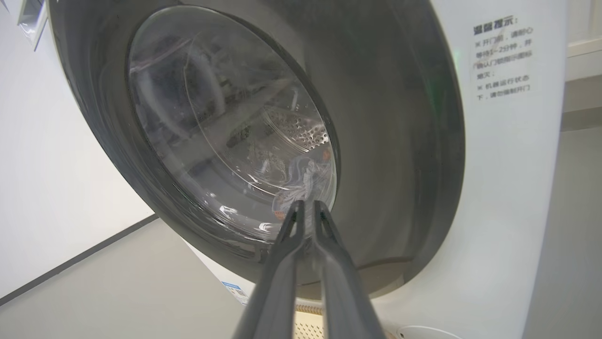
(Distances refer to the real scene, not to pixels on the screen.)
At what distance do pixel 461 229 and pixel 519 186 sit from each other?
54 millimetres

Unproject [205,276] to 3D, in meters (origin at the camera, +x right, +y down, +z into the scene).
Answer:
(-0.317, 0.359, 0.749)

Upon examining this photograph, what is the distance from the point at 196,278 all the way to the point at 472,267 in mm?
805

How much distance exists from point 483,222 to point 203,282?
31.13 inches

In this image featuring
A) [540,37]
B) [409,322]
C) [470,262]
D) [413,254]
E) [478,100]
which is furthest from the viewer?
[409,322]

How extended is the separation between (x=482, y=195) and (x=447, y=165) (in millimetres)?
65

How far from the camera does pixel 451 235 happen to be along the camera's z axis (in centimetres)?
18.9

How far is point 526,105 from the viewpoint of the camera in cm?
12.3

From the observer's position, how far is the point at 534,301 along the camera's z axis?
7.47 inches

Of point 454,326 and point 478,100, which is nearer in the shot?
point 478,100

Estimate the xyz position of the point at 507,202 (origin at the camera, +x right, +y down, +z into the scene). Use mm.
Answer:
(144, 24, 155)

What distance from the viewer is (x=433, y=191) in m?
0.135

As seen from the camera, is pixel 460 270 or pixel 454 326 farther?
pixel 454 326

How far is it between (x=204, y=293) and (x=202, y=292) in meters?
0.011

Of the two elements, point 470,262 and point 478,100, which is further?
point 470,262

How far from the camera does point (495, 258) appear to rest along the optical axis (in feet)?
0.600

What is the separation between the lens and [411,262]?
17.2cm

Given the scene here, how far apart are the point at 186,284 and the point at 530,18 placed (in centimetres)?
93.3

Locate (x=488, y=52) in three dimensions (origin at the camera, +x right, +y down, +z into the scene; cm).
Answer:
(10.0, -6.2, 11.8)

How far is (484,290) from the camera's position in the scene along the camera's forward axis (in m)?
0.206

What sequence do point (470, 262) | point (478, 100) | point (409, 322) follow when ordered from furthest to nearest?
point (409, 322) > point (470, 262) > point (478, 100)

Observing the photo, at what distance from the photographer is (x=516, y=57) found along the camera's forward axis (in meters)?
0.114

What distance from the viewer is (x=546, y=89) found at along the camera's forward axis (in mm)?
116
